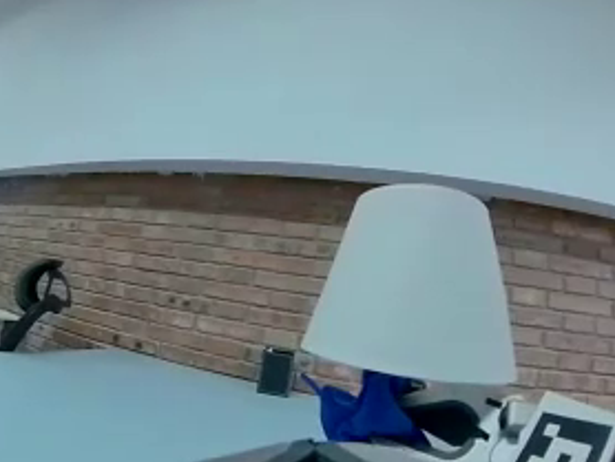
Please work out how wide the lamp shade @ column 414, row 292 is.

16.3 cm or so.

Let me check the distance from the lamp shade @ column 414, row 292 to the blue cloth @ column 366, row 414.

Close to 11.1 cm.

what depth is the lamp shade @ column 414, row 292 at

It's about 26.8 cm away.

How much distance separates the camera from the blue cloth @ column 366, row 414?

That's 27.0 cm.

